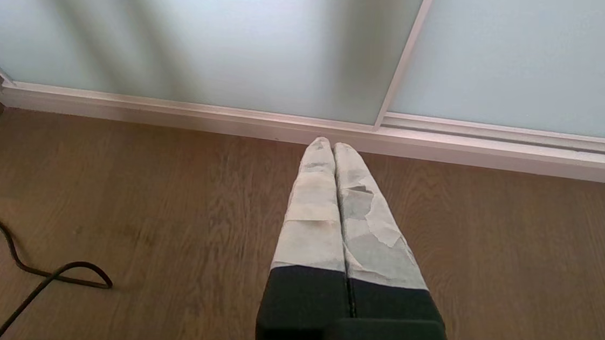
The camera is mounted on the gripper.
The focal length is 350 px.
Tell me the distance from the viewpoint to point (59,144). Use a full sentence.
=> Along the camera's viewing axis, point (59,144) is 79.2cm out.
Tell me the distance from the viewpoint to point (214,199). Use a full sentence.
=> Along the camera's viewing axis, point (214,199) is 75.9cm out.
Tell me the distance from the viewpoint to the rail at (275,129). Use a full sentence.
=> Along the camera's viewing axis, the rail at (275,129) is 80.3cm out.
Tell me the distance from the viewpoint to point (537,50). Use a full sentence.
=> Along the camera's viewing axis, point (537,50) is 52.6cm out.
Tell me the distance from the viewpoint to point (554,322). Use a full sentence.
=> Along the camera's viewing axis, point (554,322) is 68.6cm out.
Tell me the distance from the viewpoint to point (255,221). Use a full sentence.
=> Along the camera's viewing axis, point (255,221) is 74.3cm out.
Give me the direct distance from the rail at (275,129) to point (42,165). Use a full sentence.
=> The estimated distance from point (42,165) to the rail at (275,129) is 54.1cm.
